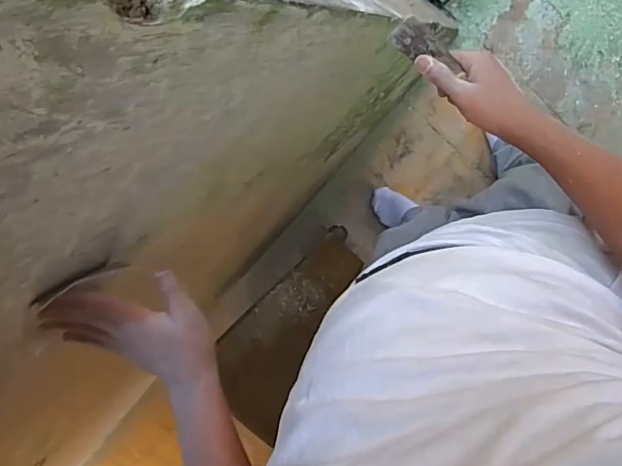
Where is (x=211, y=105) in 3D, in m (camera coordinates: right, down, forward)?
(-0.072, -0.090, 0.363)

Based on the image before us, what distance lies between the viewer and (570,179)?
416 millimetres

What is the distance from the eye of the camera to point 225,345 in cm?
137.5

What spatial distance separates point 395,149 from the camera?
1389mm

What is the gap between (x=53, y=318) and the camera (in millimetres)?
403

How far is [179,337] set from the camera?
1.487 feet

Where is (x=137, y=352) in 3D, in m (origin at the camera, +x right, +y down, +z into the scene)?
(-0.160, 0.112, 0.455)

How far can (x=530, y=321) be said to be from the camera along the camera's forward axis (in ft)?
1.000

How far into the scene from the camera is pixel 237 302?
2150 millimetres

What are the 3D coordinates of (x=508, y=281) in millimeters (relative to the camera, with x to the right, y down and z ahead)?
(136, 35, 343)

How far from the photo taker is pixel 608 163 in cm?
37.9

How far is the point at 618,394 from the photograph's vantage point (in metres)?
0.211
